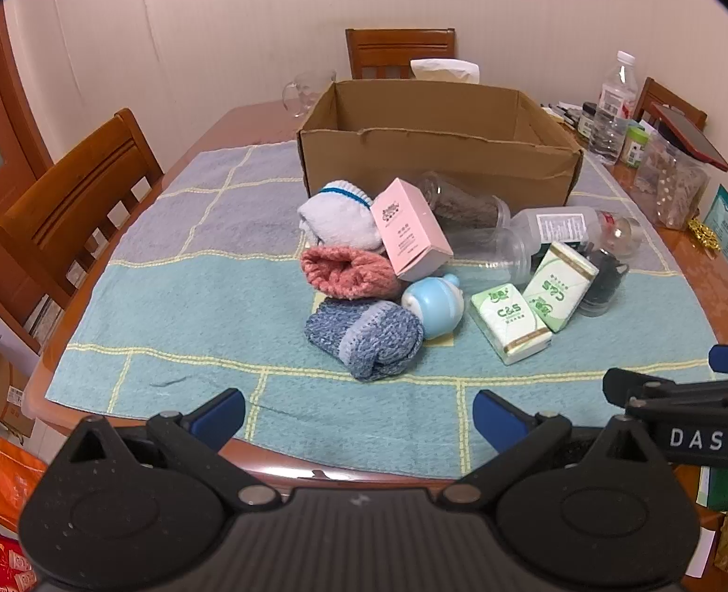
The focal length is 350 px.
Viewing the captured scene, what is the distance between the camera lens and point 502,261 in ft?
0.907

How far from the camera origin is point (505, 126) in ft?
1.535

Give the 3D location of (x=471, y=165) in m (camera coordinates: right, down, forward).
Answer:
(0.105, -0.128, 0.313)

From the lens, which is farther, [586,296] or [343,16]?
[343,16]

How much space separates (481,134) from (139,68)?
1.440 metres

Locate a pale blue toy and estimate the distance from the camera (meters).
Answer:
(434, 303), 0.246 meters

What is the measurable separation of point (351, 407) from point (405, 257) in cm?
11.5

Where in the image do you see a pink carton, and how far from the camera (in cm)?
(410, 228), 25.7 cm

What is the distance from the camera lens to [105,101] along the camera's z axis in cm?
108.1

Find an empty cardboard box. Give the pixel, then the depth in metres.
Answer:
[438, 154], 0.308 metres

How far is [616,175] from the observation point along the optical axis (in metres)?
0.466

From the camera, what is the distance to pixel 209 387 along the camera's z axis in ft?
0.817

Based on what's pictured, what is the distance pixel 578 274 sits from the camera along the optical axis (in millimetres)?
240

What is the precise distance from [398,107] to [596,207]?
322 mm

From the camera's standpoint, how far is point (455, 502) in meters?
0.056

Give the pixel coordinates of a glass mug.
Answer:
(303, 92)

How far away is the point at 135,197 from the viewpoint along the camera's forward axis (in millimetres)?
576

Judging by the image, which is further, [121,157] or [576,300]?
[121,157]

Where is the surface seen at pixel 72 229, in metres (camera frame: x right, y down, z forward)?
(-0.492, -0.119, 0.426)

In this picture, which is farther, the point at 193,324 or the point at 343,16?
the point at 343,16

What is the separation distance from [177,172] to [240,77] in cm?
89.2
